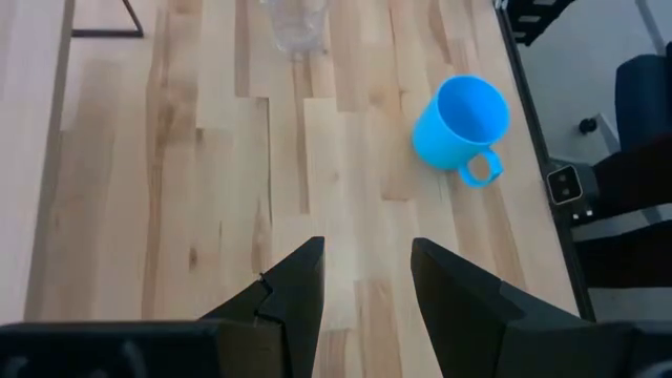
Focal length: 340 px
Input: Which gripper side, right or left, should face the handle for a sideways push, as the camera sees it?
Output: right
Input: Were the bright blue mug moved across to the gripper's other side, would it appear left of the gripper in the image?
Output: yes
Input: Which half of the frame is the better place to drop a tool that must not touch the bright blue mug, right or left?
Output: left
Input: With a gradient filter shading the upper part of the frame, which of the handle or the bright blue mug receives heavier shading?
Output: the bright blue mug
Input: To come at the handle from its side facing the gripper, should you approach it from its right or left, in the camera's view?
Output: left
